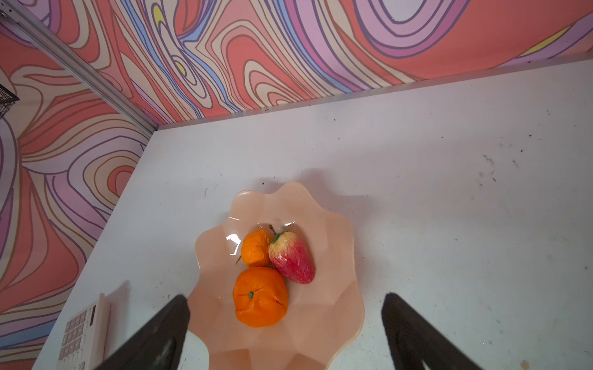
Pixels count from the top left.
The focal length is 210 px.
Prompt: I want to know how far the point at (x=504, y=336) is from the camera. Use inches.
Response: 9.3

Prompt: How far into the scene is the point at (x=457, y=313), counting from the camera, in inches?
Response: 10.0

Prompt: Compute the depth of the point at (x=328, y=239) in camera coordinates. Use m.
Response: 0.299

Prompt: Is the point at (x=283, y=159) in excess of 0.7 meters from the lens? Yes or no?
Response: No.

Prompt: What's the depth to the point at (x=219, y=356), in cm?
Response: 26.3

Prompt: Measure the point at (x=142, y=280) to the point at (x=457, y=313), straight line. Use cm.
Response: 52.6

